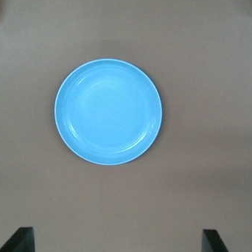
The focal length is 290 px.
<question>What's the left-right and up-down distance between where the gripper is pointing and the blue plate @ column 108, row 112 (centimeters)?</question>
<answer>Left 4.5 cm, then up 5.3 cm</answer>
<question>The blue plate @ column 108, row 112: how far in front of the fingers, along the direction the hand points (centimeters)?</question>
<answer>39.3 cm</answer>
